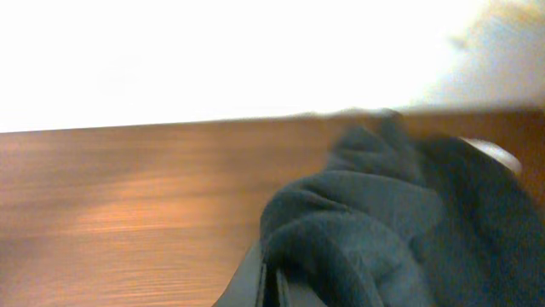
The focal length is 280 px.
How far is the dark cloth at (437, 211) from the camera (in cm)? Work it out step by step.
True size ≈ 29.9 cm
Opposite edges: (264, 211), (536, 211)
Size in pixels = 536 - 264 = 272 px
Depth = focal length * true size / size in pixels = 280 * 29.9 / 272 = 30.8 cm
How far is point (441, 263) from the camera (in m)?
0.283
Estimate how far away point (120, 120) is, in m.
0.385
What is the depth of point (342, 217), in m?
0.300
